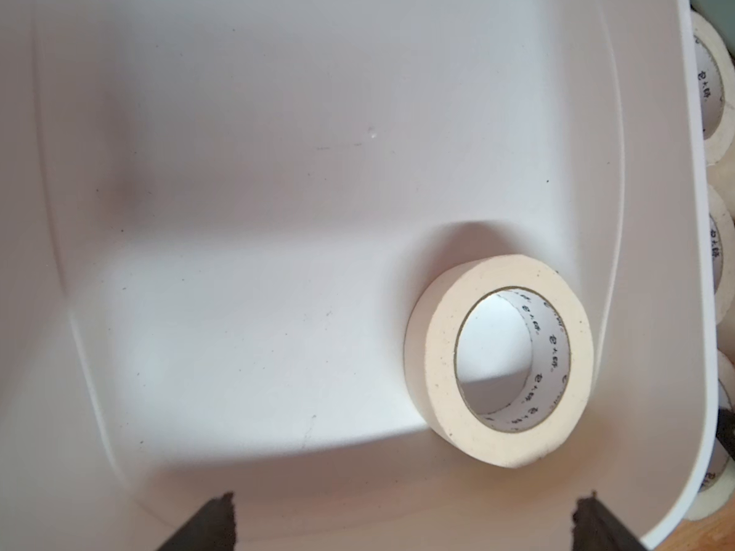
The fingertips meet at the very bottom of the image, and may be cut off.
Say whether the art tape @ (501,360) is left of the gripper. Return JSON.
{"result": false}
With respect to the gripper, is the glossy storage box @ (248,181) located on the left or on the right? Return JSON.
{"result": "left"}
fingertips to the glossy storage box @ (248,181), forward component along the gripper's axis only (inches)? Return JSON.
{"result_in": 6.8}
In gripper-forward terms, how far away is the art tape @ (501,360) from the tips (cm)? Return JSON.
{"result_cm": 16.6}
